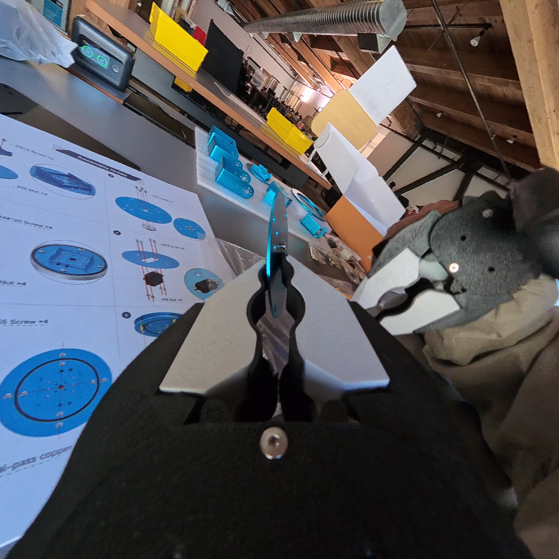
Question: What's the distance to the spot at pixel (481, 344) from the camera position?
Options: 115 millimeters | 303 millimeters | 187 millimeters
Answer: 303 millimeters

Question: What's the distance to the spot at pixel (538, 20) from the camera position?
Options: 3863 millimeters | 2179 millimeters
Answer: 2179 millimeters

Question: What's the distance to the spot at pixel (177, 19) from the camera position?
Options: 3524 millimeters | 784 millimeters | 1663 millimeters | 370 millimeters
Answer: 3524 millimeters

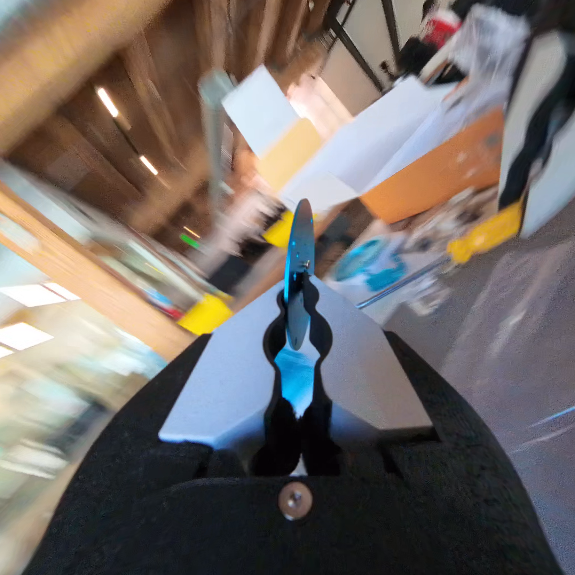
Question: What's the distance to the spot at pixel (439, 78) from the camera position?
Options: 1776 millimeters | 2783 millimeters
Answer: 2783 millimeters

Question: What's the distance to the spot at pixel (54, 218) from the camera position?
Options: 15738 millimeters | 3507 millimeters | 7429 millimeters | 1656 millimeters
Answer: 3507 millimeters

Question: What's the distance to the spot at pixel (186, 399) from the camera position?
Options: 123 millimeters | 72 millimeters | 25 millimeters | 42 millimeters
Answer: 72 millimeters

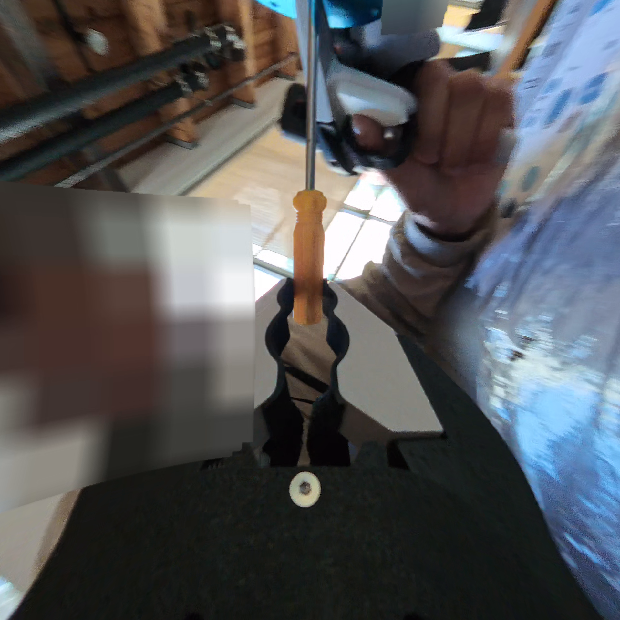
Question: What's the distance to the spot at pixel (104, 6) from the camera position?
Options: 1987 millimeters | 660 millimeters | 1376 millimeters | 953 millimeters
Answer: 1987 millimeters

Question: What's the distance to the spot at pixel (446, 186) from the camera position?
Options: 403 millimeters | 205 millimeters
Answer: 205 millimeters

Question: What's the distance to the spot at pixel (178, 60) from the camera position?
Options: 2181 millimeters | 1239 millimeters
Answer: 2181 millimeters

